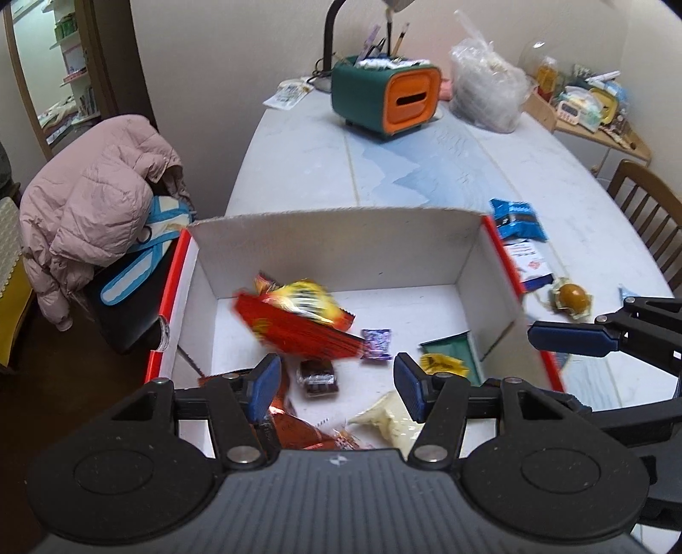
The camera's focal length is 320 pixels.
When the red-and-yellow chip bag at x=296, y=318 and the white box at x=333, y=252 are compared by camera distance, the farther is the white box.
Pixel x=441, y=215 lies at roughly 27.4 cm from the camera.
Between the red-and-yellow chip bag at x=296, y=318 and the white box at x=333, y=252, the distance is 9.8 cm.
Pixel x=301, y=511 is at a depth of 4.4 cm.
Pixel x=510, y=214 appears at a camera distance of 40.0 cm.
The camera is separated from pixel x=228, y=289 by 32.5 cm.
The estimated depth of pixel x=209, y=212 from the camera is 128.9 cm.
